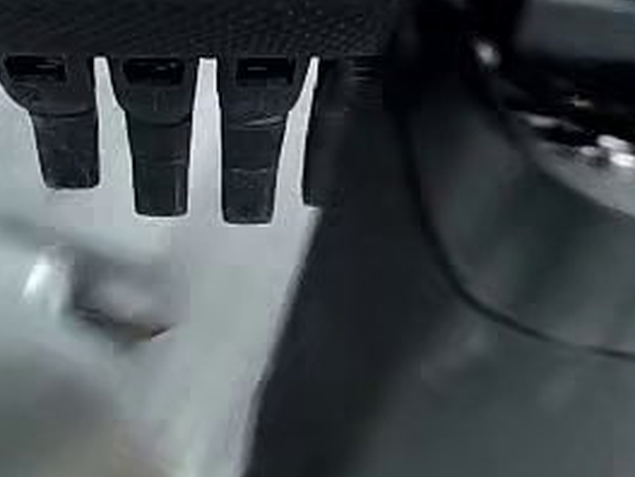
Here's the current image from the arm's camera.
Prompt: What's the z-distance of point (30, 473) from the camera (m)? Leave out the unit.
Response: 0.106

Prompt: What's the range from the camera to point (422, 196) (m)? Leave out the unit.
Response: 0.062

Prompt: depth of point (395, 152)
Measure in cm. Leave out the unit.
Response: 6.3

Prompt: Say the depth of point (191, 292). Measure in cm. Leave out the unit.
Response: 66.7

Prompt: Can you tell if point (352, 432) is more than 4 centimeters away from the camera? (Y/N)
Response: Y

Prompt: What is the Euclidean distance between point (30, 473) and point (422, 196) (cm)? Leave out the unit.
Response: 7.7

